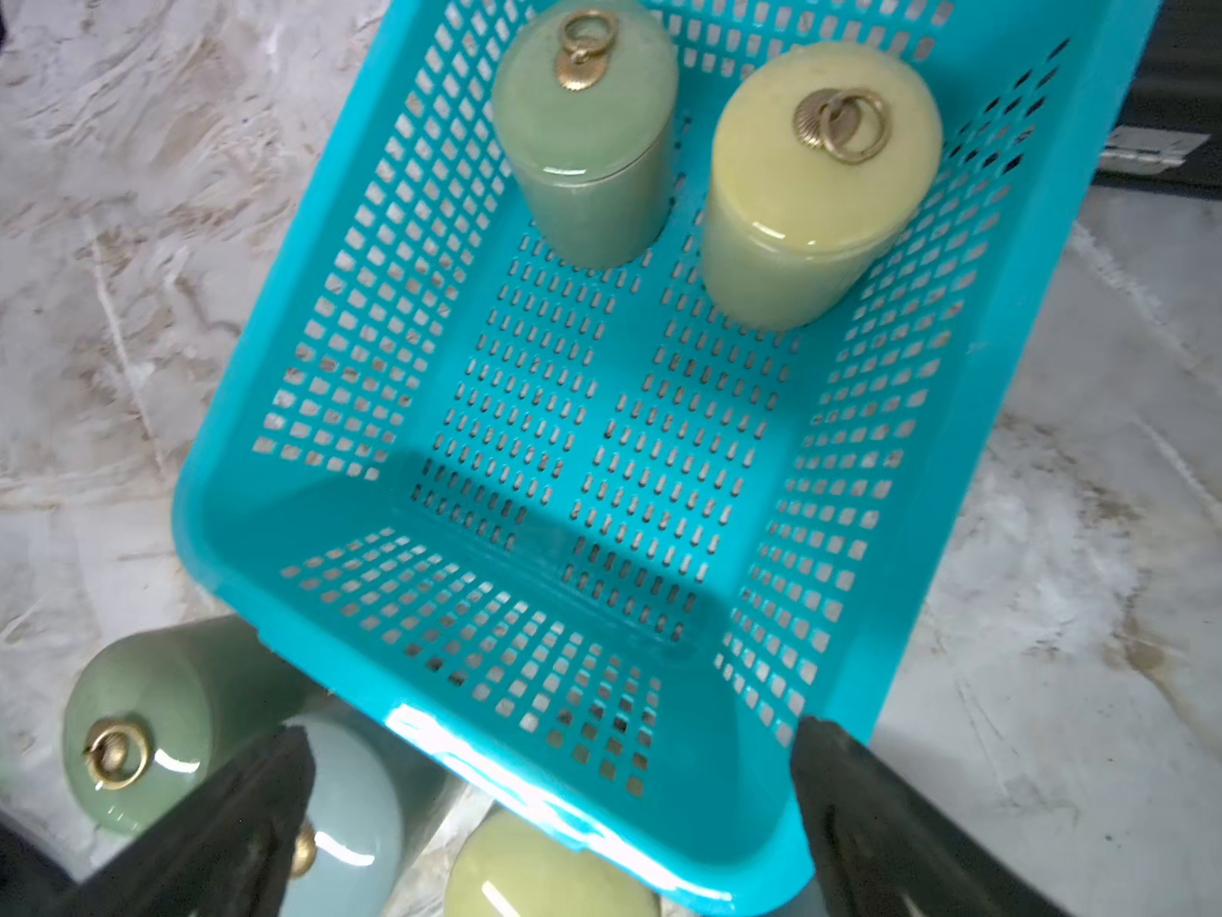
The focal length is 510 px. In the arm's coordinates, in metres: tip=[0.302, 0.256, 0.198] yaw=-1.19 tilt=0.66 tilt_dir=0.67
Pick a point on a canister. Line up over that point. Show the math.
Canister: at (588, 68)
Going straight down, the gripper lands at: (632, 621)
Offset right in the picture: about -0.006 m
Offset up in the picture: about 0.209 m
Picture right, in the arm's axes = (cos(yaw), sin(yaw)) = (cos(-1.19), sin(-1.19)) = (0.372, -0.928)
Picture up, in the arm's axes = (-sin(yaw), cos(yaw)) = (0.928, 0.372)
Move = offset right * picture right + offset up * picture up = -0.006 * (0.372, -0.928) + 0.209 * (0.928, 0.372) = (0.192, 0.083) m
New position = tip + move = (0.302, 0.256) + (0.192, 0.083) = (0.494, 0.339) m
Distance to move = sqrt(0.192^2 + 0.083^2) = 0.209 m
Lined up already (within 0.02 m)? 0.209 >= 0.02, so no
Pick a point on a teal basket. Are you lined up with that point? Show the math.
Teal basket: at (577, 517)
Going straight down, the gripper lands at: (632, 621)
Offset right in the picture: about -0.028 m
Offset up in the picture: about 0.050 m
Picture right, in the arm's axes = (cos(yaw), sin(yaw)) = (cos(-1.19), sin(-1.19)) = (0.372, -0.928)
Picture up, in the arm's axes = (-sin(yaw), cos(yaw)) = (0.928, 0.372)
Move = offset right * picture right + offset up * picture up = -0.028 * (0.372, -0.928) + 0.050 * (0.928, 0.372) = (0.036, 0.045) m
New position = tip + move = (0.302, 0.256) + (0.036, 0.045) = (0.338, 0.301) m
Distance to move = sqrt(0.036^2 + 0.045^2) = 0.058 m
Lined up (within 0.02 m)? 0.058 >= 0.02, so no
